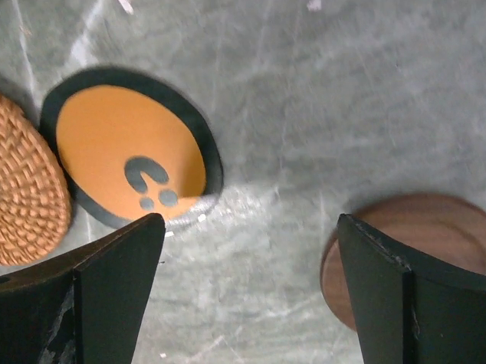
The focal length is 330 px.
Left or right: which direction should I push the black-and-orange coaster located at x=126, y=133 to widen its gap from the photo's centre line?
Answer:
left
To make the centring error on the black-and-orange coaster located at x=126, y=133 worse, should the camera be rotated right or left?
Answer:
right
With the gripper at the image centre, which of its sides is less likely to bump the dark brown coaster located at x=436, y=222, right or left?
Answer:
left
